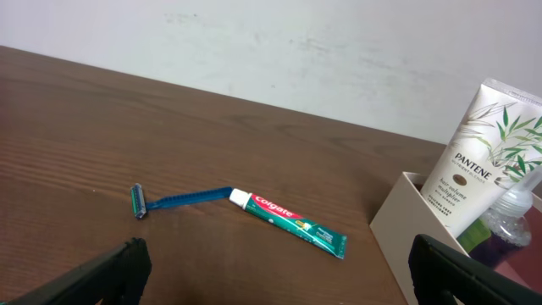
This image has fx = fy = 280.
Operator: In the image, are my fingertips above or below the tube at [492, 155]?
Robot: Below.
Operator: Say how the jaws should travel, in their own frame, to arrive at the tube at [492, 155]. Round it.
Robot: Right: 19 cm / down: 3 cm / forward: 14 cm.
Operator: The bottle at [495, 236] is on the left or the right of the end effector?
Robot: Right.
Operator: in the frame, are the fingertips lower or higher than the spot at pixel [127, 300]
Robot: Higher.
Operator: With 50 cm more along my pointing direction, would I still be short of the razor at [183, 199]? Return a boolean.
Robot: False
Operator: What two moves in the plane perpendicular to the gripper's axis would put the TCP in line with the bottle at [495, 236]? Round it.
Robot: Right: 21 cm / down: 11 cm.
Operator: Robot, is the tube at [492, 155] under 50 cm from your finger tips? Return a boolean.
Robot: True
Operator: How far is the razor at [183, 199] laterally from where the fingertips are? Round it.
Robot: Left: 11 cm.
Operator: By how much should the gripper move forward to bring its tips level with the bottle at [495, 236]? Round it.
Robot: 13 cm.
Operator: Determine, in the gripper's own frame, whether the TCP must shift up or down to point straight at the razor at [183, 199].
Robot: Down.
